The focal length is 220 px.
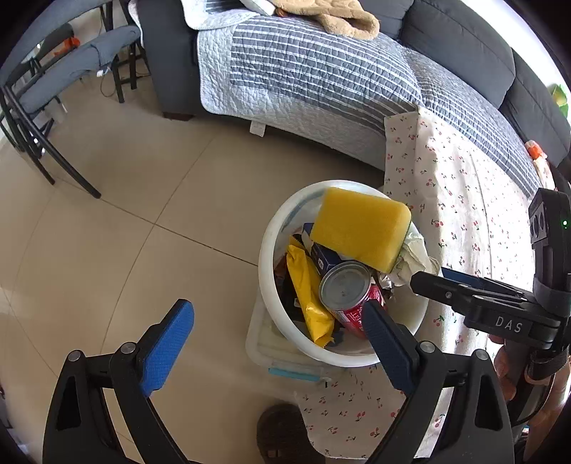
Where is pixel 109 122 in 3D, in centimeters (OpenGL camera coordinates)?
(-71.3, 49.8, -61.0)

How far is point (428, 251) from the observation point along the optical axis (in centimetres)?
21.1

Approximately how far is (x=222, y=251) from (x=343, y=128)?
15.79 inches

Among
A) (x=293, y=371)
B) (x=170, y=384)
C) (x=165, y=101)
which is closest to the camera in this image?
(x=293, y=371)

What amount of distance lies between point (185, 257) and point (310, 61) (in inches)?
19.88

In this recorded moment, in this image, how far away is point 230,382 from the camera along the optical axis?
1.234 ft

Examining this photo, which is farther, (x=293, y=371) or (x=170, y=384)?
(x=170, y=384)

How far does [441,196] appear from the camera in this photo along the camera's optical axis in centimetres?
22.6

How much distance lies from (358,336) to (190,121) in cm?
76.5

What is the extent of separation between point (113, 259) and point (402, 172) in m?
0.667

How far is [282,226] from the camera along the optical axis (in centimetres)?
18.9

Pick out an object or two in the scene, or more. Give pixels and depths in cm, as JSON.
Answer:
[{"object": "yellow wrapper", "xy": [306, 297], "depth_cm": 18.7}, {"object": "yellow sponge", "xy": [357, 225], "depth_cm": 17.5}, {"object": "red can", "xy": [346, 289], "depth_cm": 17.5}]

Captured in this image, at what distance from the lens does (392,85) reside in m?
0.314

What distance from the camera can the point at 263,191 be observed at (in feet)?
1.788

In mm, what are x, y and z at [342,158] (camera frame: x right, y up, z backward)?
(191, 252, -619)

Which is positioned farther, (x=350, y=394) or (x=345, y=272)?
(x=350, y=394)

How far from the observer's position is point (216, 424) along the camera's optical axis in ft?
1.085

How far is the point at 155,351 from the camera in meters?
0.065
